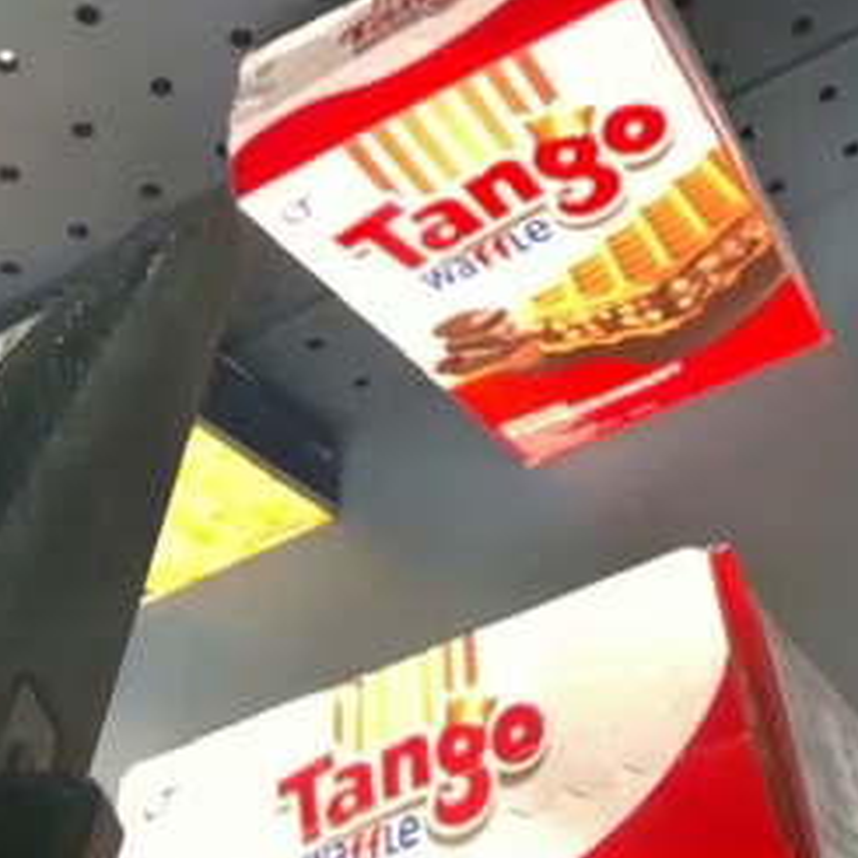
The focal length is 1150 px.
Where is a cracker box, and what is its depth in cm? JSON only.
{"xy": [481, 145], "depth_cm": 25.0}
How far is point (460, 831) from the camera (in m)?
0.14
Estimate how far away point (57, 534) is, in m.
0.09
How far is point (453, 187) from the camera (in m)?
0.26
